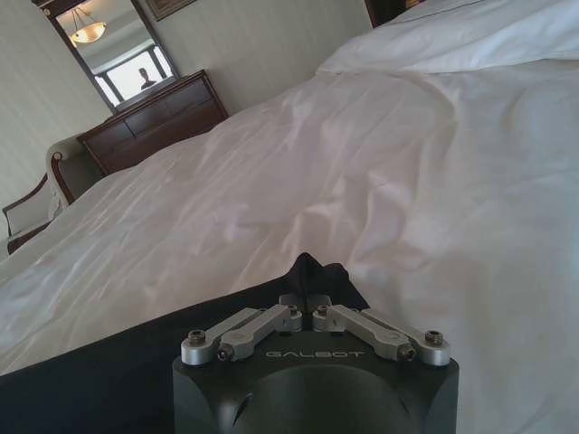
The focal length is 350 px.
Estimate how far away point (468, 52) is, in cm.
61.0
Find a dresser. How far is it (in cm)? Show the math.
Location: (185, 108)
Edges: (92, 157), (215, 94)
Size in pixels = √((215 - 92)² + (157 - 94)²) = 138 px
Real size ≈ 112.3 cm
Distance = focal length · real size / size in pixels = 350 · 112.3 / 138 = 284.8 cm
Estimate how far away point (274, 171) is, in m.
0.589
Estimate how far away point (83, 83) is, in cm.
305.7
